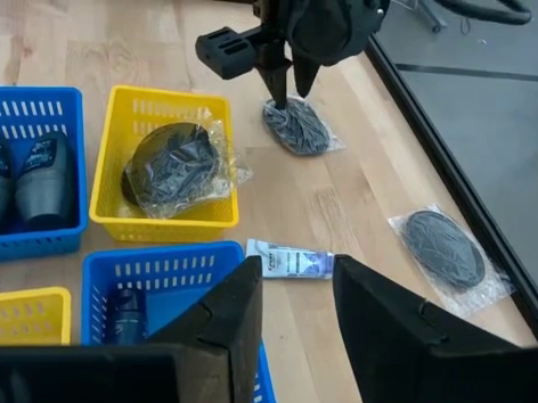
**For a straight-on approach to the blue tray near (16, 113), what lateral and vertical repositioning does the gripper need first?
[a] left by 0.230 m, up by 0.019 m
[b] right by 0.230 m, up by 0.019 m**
a

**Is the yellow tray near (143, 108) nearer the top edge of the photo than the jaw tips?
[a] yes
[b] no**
a

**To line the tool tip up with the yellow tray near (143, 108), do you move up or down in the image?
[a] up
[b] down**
a

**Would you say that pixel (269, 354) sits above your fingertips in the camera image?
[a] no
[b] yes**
a

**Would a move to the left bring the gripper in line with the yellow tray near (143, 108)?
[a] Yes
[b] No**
a

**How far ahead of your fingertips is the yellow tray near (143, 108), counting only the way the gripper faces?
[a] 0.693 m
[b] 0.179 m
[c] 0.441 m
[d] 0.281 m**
d

